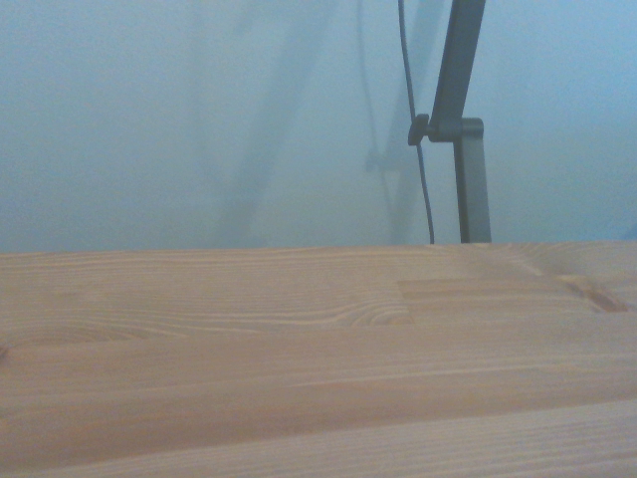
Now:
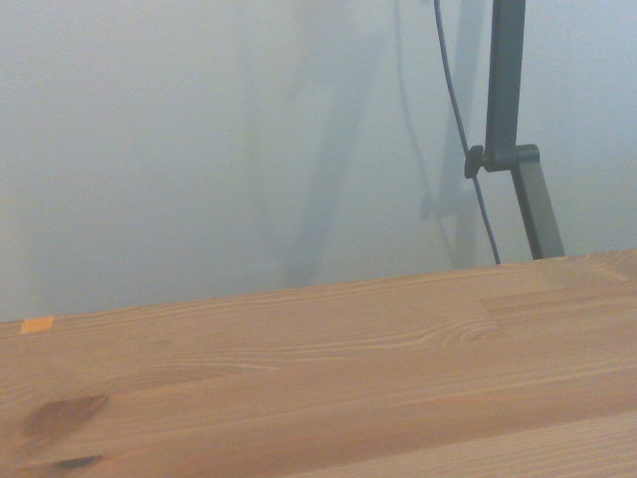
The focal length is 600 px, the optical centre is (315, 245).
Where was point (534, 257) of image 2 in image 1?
[461, 237]
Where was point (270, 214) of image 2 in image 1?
[210, 149]
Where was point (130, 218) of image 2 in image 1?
[60, 136]
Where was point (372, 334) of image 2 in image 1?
[287, 307]
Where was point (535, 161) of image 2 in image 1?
[478, 137]
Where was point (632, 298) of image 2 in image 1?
[541, 294]
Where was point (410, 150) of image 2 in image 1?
[362, 102]
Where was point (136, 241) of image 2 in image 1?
[65, 160]
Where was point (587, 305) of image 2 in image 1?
[498, 297]
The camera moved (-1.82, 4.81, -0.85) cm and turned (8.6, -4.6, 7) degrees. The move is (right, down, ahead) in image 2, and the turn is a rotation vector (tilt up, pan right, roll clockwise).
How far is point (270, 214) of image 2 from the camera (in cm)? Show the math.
In image 1: (210, 149)
Lens distortion: small
Without the rotation = (210, 149) rotated by (-8.6, 4.6, -7) degrees = (255, 251)
Disparity in y = 251 − 214 = 37 px
Pixels from centre = 251 − 245 = 6 px
Depth = (focal length × move down − pixels from centre × move ahead) / disparity = (600 × 4.81 − 6 × (-0.85)) / 37 = (2886 − (-5.1)) / 37 = 2891.1 / 37 = 78.1 cm
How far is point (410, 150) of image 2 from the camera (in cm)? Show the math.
In image 1: (362, 102)
Lens distortion: small
Without the rotation = (362, 102) rotated by (-8.6, 4.6, -7) degrees = (397, 186)
Disparity in y = 186 − 150 = 36 px
Pixels from centre = 186 − 245 = -59 px
Depth = (focal length × move down − pixels from centre × move ahead) / disparity = (600 × 4.81 − (-59) × (-0.85)) / 36 = (2886 − 50.15) / 36 = 2835.85 / 36 = 78.8 cm
